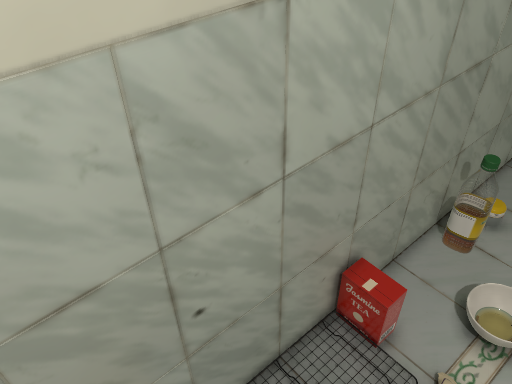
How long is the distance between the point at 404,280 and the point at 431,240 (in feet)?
0.553

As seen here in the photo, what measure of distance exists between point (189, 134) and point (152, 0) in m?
0.138

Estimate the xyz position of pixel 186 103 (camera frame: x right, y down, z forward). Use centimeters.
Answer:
(-6.9, -8.8, 43.8)

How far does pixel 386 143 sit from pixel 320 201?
17.1 centimetres

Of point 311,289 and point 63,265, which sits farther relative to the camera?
point 311,289

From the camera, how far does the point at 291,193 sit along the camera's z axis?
65.1cm

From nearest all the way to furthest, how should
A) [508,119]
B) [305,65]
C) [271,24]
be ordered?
[271,24]
[305,65]
[508,119]

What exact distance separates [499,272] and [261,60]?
0.925 meters

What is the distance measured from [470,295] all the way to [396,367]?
0.233 m

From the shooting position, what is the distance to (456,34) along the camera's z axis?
752 millimetres

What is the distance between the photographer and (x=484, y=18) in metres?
0.794

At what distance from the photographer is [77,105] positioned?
363 mm

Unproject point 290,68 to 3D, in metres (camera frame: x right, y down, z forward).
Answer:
(0.040, -0.145, 0.515)

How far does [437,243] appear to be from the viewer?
3.835 ft

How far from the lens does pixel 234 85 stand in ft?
1.538

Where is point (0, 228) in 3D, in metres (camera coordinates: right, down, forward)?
(-0.216, 0.031, 0.371)

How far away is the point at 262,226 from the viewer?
642 millimetres

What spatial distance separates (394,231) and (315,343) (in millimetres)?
320

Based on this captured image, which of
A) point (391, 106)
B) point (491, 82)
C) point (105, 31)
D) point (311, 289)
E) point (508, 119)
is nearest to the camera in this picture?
point (105, 31)

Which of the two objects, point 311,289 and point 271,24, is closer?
point 271,24

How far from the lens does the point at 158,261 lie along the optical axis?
527 mm

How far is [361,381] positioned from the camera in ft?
2.923

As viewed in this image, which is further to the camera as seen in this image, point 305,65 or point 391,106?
point 391,106
